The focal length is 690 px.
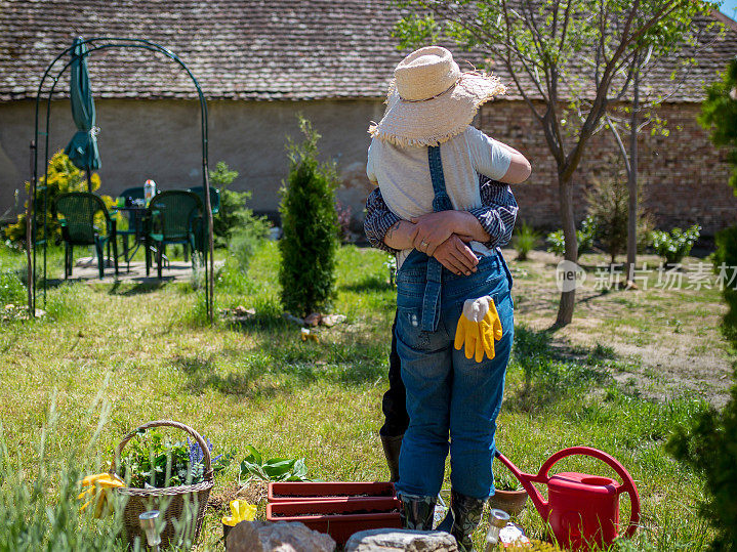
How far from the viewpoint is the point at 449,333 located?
232 centimetres

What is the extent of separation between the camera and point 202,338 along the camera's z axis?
584 centimetres

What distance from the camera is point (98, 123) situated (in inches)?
517

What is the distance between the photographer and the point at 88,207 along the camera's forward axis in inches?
319

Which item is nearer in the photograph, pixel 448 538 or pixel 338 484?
pixel 448 538

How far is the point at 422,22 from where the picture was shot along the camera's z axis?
727 centimetres

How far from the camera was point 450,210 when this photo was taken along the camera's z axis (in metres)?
2.30

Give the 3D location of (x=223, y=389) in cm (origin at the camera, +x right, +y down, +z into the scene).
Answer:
(-95, 75, 454)

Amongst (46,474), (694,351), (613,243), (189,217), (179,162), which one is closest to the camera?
(46,474)

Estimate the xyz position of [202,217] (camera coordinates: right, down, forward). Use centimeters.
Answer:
(-208, -73, 864)

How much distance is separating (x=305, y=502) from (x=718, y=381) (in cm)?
380

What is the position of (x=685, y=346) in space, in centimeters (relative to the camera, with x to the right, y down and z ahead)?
(287, 64, 622)

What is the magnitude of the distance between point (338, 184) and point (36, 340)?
12.7 ft

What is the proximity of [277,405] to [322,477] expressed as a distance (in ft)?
3.59

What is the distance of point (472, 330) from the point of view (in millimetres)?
2183

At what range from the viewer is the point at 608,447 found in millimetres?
3665

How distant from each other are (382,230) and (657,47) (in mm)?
6085

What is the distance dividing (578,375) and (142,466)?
3.35 metres

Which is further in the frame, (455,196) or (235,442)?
(235,442)

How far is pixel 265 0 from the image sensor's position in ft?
49.8

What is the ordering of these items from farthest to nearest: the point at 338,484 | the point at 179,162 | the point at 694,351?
the point at 179,162 > the point at 694,351 > the point at 338,484

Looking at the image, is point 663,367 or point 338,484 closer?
point 338,484

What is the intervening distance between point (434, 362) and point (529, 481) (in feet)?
2.47
